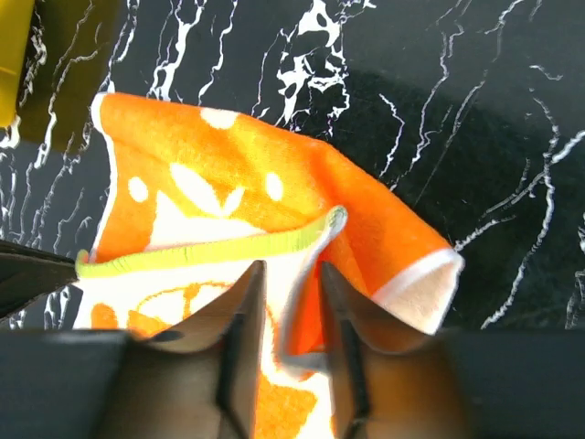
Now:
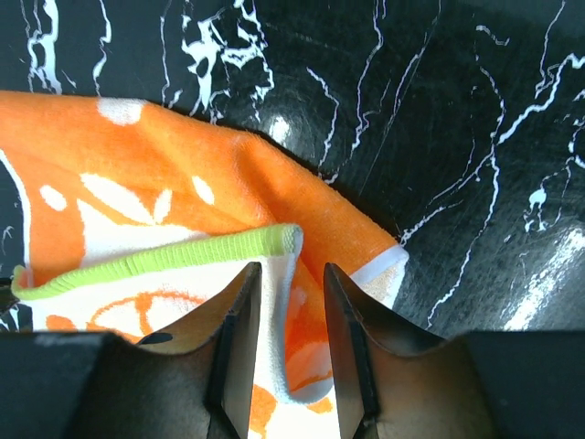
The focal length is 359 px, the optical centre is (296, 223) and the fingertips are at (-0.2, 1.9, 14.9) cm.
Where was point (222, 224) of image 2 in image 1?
[283, 220]
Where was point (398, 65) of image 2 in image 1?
[460, 94]
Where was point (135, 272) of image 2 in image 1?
[192, 261]
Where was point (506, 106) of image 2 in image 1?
[559, 131]
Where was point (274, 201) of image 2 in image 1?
[337, 196]
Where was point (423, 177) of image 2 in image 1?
[477, 191]
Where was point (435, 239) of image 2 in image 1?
[487, 252]
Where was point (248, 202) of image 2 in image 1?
[314, 193]
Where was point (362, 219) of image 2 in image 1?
[417, 222]
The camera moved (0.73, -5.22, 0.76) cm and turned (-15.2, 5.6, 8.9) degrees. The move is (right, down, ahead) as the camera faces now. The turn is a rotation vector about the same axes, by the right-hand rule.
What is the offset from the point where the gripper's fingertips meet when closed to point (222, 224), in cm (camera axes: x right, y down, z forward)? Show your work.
Same point in image 1: (283, 220)
Lens distortion: small
Corrected for the turn = (283, 220) rotated by (15.2, -5.6, -8.9) degrees = (238, 127)
Disparity in y = 127 - 224 = -97 px
Pixels from centre = 127 - 223 = -96 px
Depth = (focal length * move down - pixels from centre * move ahead) / disparity = (359 * (-5.22) - (-96) * 0.76) / (-97) = (-1873.98 - (-72.96)) / (-97) = -1801.02 / (-97) = 18.6 cm
Right of the camera = (x - centre x) * depth / focal length = (222 - 296) * 18.6 / 359 = -3.8 cm
Down from the camera = (y - centre y) * depth / focal length = (224 - 223) * 18.6 / 359 = 0.1 cm
From the fingertips = (right, down, depth) - fingertips = (-3.8, 0.1, 18.6) - (-0.2, 1.9, 14.9) = (-3.6, -1.8, 3.7) cm
Is that point where the fingertips would close? no
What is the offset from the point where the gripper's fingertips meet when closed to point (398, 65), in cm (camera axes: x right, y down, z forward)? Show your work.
Same point in image 1: (460, 94)
Lens distortion: small
Corrected for the turn = (460, 94) rotated by (15.2, -5.6, -8.9) degrees = (409, -45)
Disparity in y = -45 - 65 = -110 px
Pixels from centre = -45 - 223 = -268 px
Depth = (focal length * move down - pixels from centre * move ahead) / disparity = (359 * (-5.22) - (-268) * 0.76) / (-110) = (-1873.98 - (-203.68)) / (-110) = -1670.3 / (-110) = 15.2 cm
Right of the camera = (x - centre x) * depth / focal length = (398 - 296) * 15.2 / 359 = 4.3 cm
Down from the camera = (y - centre y) * depth / focal length = (65 - 223) * 15.2 / 359 = -6.7 cm
From the fingertips = (right, down, depth) - fingertips = (4.3, -6.7, 15.2) - (-0.2, 1.9, 14.9) = (4.5, -8.6, 0.3) cm
Is that point where the fingertips would close? no
